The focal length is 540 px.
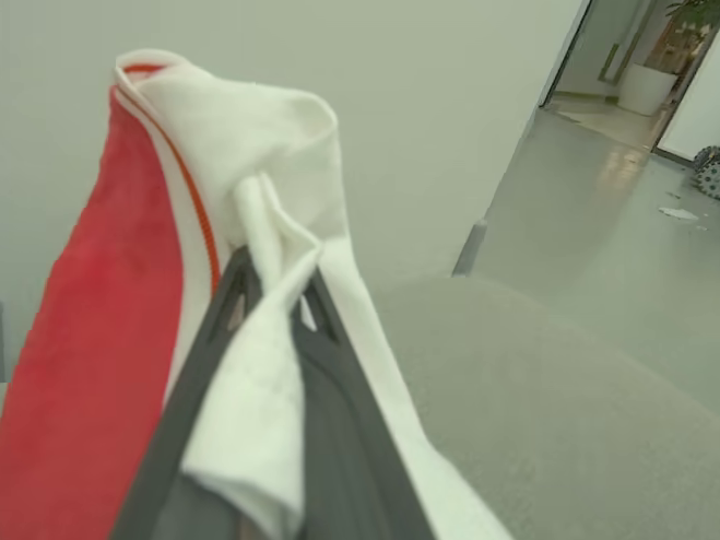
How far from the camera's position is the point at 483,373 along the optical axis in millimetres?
499

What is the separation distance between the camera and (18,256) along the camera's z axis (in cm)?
51.8

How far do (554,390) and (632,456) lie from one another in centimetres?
7.4

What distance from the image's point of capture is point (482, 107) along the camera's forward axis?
0.96 m

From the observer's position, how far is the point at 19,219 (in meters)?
0.50

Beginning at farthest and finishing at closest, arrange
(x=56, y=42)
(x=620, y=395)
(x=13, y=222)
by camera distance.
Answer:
(x=620, y=395) > (x=13, y=222) > (x=56, y=42)

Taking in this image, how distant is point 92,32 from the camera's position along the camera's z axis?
0.45 m

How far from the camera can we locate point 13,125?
17.61 inches

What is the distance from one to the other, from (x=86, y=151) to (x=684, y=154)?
4.05 m

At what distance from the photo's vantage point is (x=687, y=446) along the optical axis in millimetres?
523

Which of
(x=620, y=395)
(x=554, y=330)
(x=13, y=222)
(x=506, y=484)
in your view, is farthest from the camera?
(x=554, y=330)

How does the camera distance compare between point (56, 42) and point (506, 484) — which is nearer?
point (506, 484)

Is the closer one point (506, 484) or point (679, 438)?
point (506, 484)

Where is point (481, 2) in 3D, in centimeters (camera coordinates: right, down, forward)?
(18.0, -39.9, 81.4)

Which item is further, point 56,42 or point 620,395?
point 620,395

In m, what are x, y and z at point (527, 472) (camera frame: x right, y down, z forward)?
(0.114, 0.140, 0.407)

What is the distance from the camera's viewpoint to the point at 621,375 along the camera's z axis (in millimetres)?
597

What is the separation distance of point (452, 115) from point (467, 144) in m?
0.09

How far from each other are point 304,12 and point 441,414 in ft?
1.52

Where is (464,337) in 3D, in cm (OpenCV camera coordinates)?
(9.9, 6.4, 55.2)

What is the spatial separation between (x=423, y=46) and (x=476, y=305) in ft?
1.29

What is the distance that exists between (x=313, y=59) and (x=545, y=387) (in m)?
0.45

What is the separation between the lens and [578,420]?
1.608 ft
